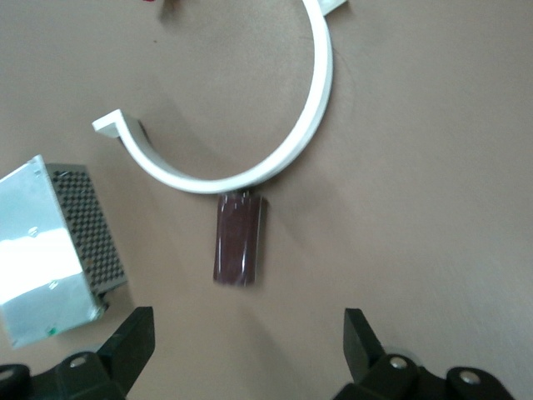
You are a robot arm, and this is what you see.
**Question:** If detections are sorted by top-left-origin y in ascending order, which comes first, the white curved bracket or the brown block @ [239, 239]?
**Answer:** the white curved bracket

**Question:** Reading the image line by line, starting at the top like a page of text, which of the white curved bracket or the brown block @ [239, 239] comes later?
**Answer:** the brown block

